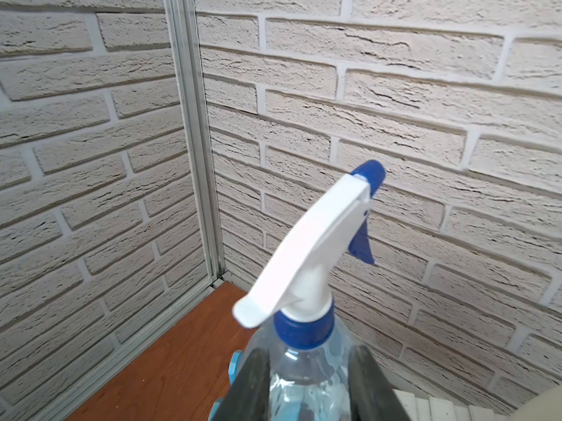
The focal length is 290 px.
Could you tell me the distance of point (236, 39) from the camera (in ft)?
1.54

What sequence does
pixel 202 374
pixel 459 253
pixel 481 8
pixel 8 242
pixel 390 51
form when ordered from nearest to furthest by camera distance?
pixel 481 8 < pixel 390 51 < pixel 459 253 < pixel 8 242 < pixel 202 374

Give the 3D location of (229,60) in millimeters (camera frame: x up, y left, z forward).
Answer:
(238, 84, 496)

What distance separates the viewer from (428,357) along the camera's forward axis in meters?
0.49

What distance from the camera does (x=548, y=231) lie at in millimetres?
307

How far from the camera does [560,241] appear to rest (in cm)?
30.4

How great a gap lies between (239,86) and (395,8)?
281 millimetres

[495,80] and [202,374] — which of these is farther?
[202,374]

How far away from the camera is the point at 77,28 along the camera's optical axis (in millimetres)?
411

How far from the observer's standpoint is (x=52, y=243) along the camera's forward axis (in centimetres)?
48.0

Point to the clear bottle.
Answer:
(307, 398)

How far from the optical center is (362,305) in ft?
1.77

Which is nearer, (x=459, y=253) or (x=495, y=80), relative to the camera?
(x=495, y=80)

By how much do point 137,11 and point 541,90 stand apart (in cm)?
54.6

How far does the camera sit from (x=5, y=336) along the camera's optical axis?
47.5cm

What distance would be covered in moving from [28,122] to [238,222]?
37.4cm

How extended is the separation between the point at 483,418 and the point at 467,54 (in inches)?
12.73

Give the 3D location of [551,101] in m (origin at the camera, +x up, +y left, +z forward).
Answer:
(0.102, -0.272, 0.258)
